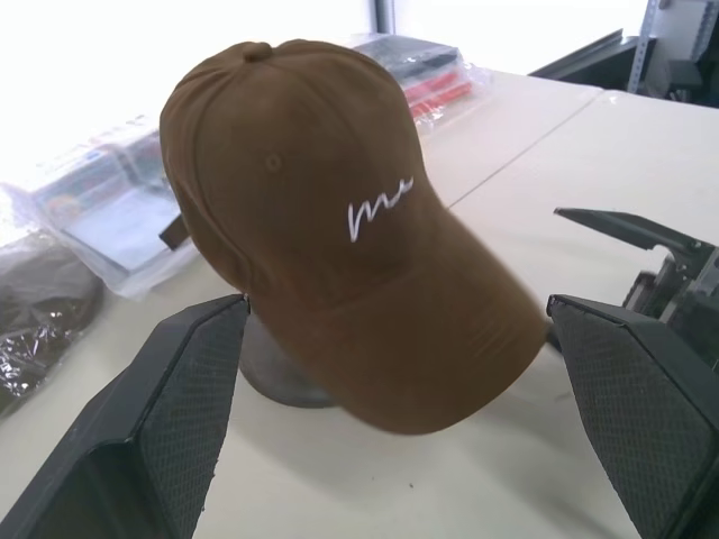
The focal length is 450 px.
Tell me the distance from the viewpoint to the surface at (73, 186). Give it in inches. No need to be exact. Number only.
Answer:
20
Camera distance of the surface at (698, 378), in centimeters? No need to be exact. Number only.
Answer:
6
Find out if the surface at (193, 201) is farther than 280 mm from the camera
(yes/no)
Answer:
No
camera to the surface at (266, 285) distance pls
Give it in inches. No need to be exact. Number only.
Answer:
9
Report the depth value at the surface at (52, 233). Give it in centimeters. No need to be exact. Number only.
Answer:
47
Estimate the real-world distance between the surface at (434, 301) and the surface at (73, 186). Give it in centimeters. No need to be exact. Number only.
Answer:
49
